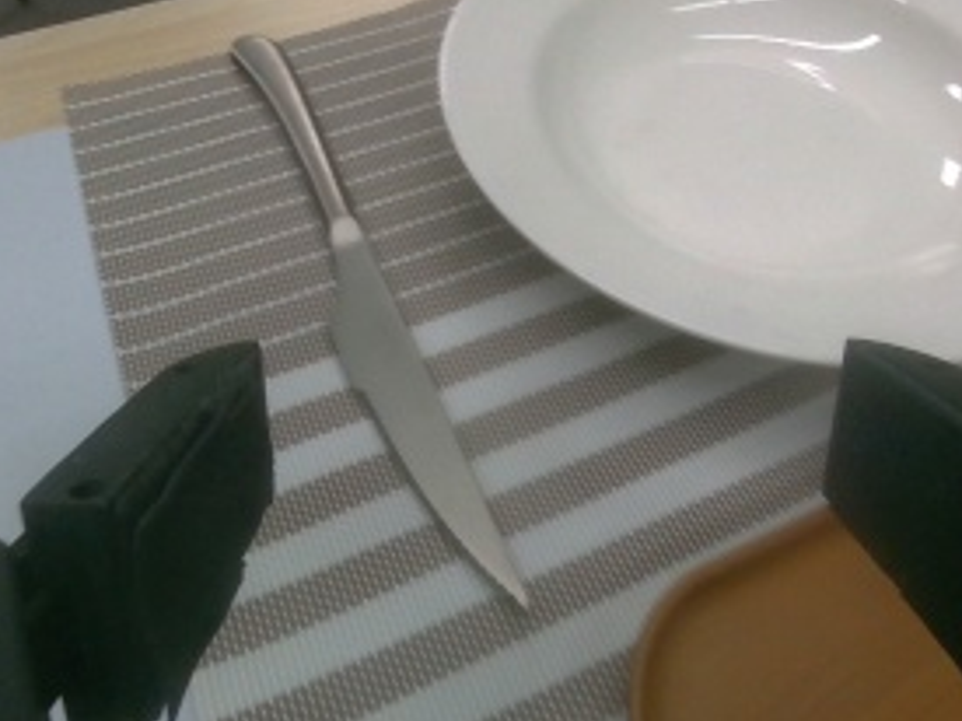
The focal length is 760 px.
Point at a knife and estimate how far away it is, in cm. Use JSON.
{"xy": [372, 313], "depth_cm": 21.9}
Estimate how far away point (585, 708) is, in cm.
16.4
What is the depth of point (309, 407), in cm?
20.4
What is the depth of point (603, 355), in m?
0.214
